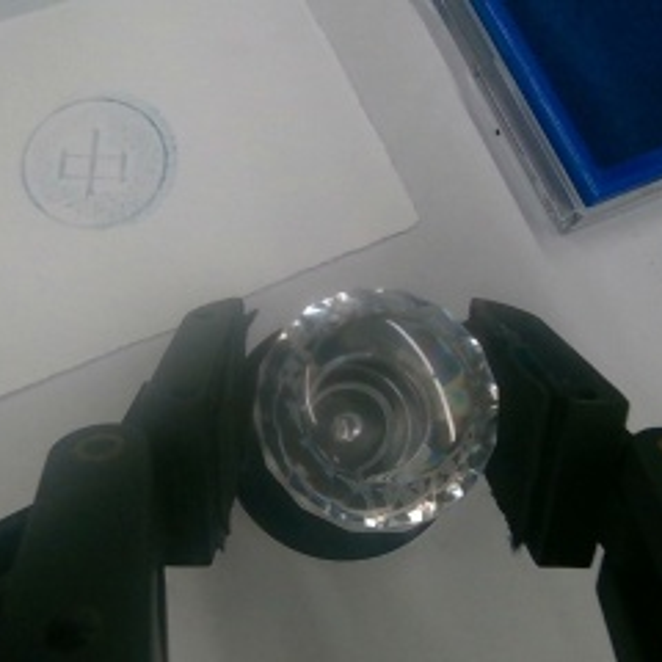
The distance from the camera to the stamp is 0.164 m.
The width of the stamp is 0.041 m.
